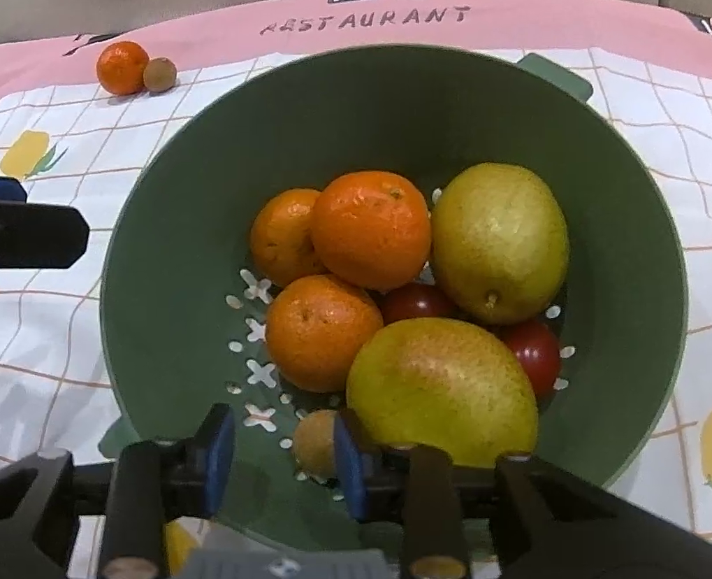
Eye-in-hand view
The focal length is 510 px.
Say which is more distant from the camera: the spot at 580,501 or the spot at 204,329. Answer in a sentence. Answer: That's the spot at 204,329.
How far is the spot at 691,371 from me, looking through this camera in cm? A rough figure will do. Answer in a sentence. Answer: The depth is 19 cm.
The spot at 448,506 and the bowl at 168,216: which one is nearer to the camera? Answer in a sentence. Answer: The spot at 448,506 is nearer the lens.
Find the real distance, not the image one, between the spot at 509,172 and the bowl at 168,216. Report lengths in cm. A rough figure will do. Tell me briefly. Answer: ~14 cm
